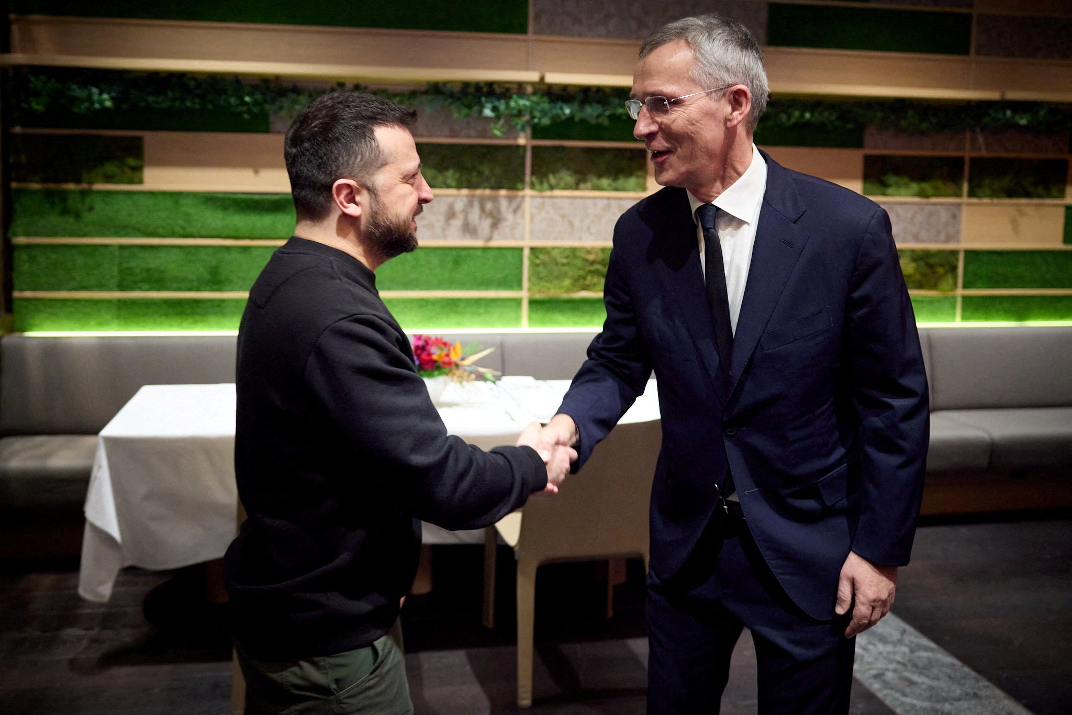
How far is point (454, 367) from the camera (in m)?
3.148
